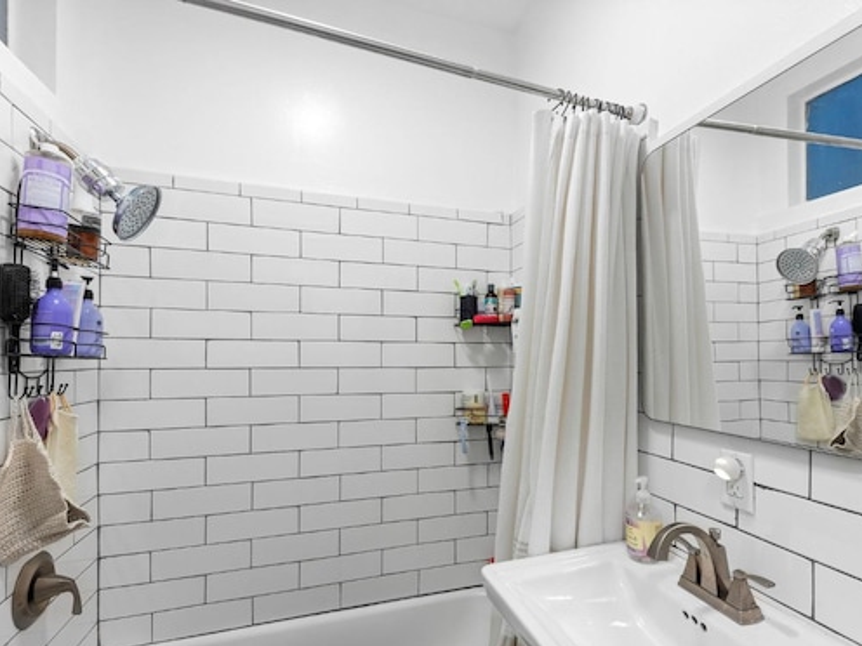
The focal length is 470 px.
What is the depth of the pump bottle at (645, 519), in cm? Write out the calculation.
Opposite edges: (647, 478), (626, 549)
Actual span ≈ 18.4 cm
Apparent span = √((647 − 626)² + (549 − 478)²) = 74 px
Distance = focal length × actual span / apparent span = 470 × 18.4 / 74 = 116.9 cm
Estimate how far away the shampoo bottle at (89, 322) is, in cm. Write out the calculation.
Opposite edges: (91, 277), (85, 358)
Actual span ≈ 21.8 cm
Apparent span = √((91 − 85)² + (358 − 277)²) = 81 px
Distance = focal length × actual span / apparent span = 470 × 21.8 / 81 = 126.5 cm
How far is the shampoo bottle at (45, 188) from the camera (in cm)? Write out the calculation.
Opposite edges: (49, 148), (39, 240)
Actual span ≈ 21.1 cm
Apparent span = √((49 − 39)² + (240 − 148)²) = 93 px
Distance = focal length × actual span / apparent span = 470 × 21.1 / 93 = 106.6 cm
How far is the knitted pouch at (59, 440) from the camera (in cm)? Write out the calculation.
Opposite edges: (65, 396), (61, 493)
Actual span ≈ 26.0 cm
Apparent span = √((65 − 61)² + (493 − 396)²) = 97 px
Distance = focal length × actual span / apparent span = 470 × 26.0 / 97 = 126.0 cm
